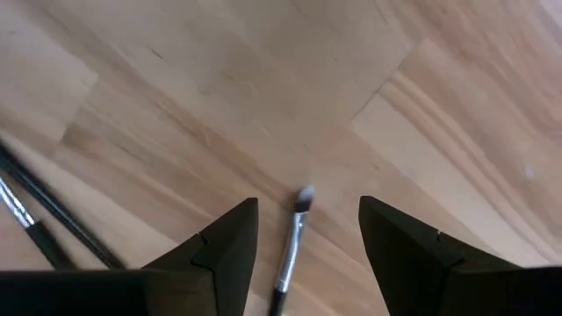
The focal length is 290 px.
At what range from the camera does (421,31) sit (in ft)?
0.36

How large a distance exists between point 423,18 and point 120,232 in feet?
0.52

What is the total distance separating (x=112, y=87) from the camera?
114mm

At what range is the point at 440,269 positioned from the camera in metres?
0.06

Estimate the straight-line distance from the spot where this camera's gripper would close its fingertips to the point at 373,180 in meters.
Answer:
0.03

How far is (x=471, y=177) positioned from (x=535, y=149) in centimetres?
2.8

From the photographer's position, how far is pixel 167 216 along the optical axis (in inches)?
5.12

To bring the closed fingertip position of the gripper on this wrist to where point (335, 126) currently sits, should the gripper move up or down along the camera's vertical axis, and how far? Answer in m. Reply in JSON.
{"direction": "up", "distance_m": 0.031}

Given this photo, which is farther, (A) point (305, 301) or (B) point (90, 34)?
(A) point (305, 301)

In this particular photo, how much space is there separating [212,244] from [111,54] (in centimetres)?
9.0

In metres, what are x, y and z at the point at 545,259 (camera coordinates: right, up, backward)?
(0.125, -0.049, -0.137)

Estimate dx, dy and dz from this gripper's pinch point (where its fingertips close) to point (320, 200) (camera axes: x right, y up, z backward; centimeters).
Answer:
(0.5, -0.1, -1.9)

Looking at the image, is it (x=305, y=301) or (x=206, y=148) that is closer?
(x=206, y=148)

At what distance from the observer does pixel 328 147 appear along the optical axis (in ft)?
0.40

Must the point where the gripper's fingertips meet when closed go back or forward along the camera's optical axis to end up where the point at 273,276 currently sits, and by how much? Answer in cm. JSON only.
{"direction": "forward", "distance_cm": 3.0}

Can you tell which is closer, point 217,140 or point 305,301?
point 217,140

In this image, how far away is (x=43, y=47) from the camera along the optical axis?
11.0 centimetres

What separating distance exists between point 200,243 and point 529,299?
62 mm

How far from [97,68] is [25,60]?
1.09 inches

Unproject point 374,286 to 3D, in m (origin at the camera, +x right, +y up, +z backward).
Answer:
(0.044, -0.064, -0.141)

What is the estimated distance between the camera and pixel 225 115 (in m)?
0.12

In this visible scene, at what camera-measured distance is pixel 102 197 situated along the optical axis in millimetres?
128

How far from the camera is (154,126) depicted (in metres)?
0.12

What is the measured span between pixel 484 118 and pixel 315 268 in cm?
10.0

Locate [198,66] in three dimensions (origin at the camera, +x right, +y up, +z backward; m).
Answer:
(-0.035, 0.036, -0.112)
